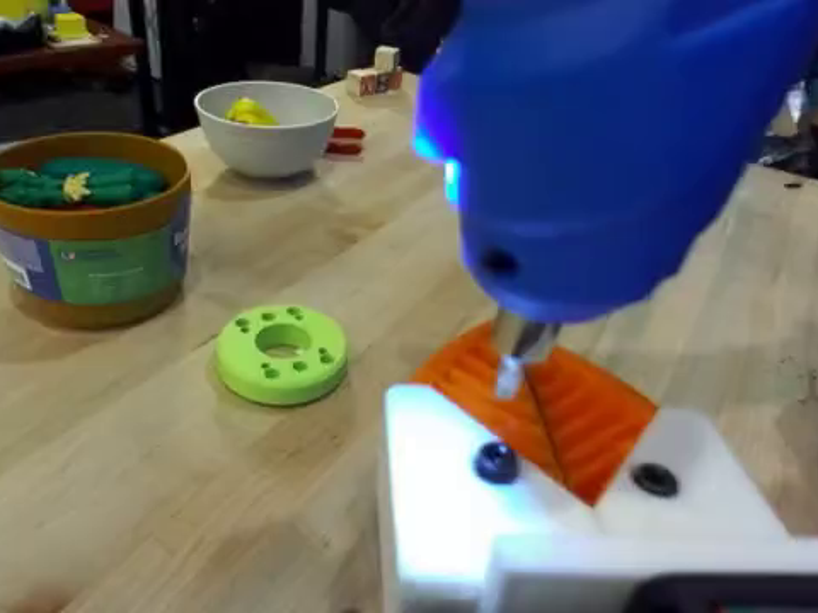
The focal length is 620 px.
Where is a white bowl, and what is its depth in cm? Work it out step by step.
Location: (261, 150)
Edge pixels: (203, 129), (331, 129)
Size in pixels = 331 − 203 = 128 px
Real size ≈ 12.8 cm
Depth = focal length × real size / size in pixels = 620 × 12.8 / 128 = 62.0 cm
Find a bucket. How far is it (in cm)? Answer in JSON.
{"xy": [94, 261], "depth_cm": 40.2}
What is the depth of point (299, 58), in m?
2.551
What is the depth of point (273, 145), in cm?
61.2
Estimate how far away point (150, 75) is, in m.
2.328
